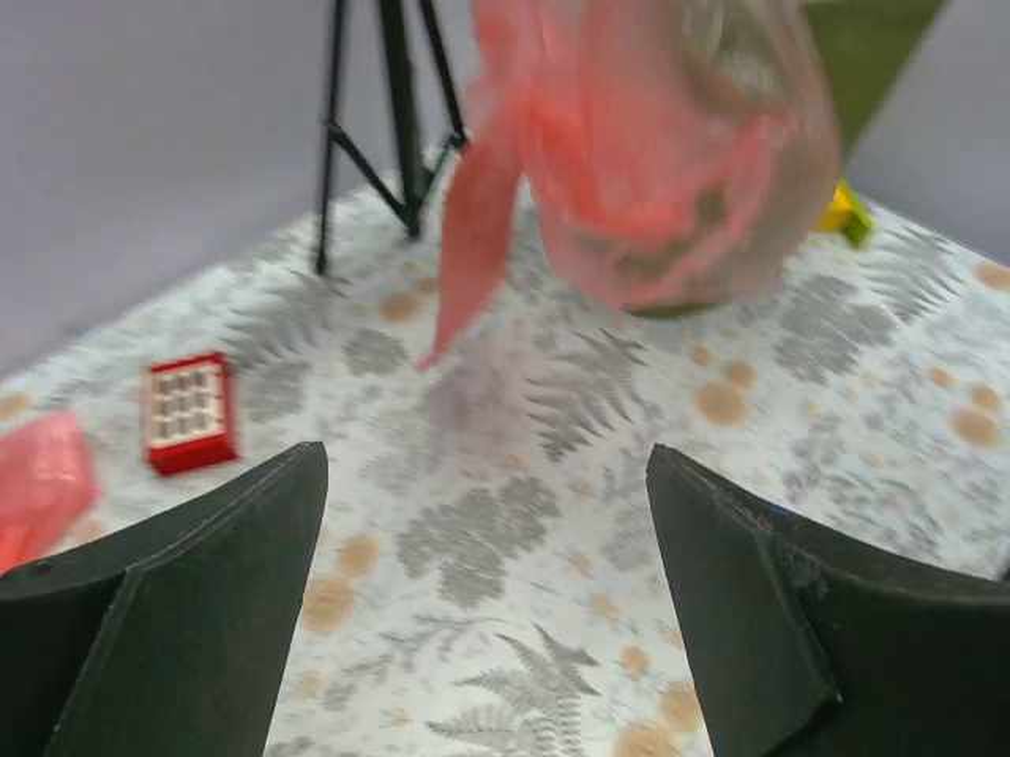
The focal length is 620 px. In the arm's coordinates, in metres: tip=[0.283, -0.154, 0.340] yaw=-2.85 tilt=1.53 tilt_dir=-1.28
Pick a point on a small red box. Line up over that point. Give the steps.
Small red box: pixel (187, 409)
Spot straight below the gripper: (485, 709)
Offset right in the picture ≈ -0.247 m
Offset up in the picture ≈ 0.211 m
Picture right, in the arm's axes = (cos(yaw), sin(yaw)) = (cos(-2.85), sin(-2.85)) = (-0.958, -0.287)
Picture up, in the arm's axes = (-sin(yaw), cos(yaw)) = (0.287, -0.958)
Move = offset right × picture right + offset up × picture up = -0.247 × (-0.958, -0.287) + 0.211 × (0.287, -0.958) = (0.297, -0.131) m
Target = tip + move = (0.283, -0.154) + (0.297, -0.131) = (0.580, -0.285) m
Length of the move = √(0.297² + (-0.131)²) = 0.325 m
Lined up already (within 0.02 m)? 0.325 ≥ 0.02, so no
